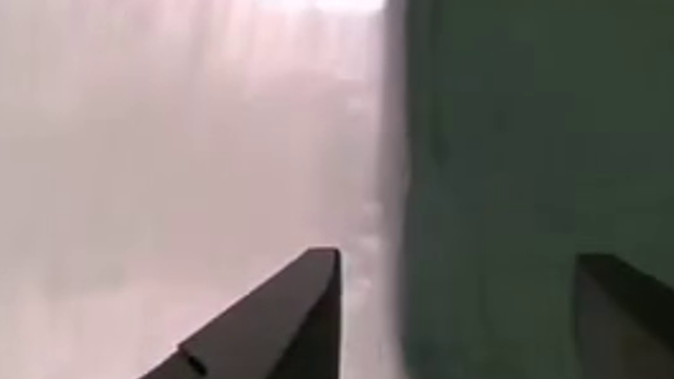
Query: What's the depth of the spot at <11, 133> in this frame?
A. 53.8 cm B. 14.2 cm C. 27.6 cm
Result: B
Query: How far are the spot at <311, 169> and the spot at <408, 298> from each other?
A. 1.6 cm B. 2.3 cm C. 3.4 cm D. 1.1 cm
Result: C
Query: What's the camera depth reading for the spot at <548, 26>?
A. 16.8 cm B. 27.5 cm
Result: A
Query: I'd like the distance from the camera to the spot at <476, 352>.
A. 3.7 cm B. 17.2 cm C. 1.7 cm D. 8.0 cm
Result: B
